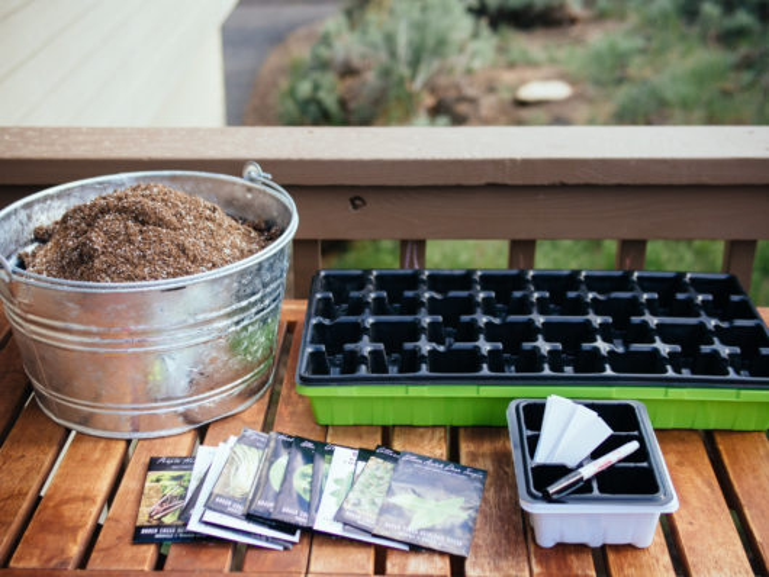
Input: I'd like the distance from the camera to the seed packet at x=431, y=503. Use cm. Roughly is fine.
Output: 123 cm
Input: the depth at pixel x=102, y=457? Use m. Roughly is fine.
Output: 1.31 m
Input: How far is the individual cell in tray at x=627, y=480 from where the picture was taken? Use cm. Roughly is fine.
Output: 123 cm
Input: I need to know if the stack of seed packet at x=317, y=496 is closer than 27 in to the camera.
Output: no
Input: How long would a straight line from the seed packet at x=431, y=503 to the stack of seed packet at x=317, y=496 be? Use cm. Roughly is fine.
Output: 11 cm
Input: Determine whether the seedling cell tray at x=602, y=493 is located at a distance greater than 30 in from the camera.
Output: yes
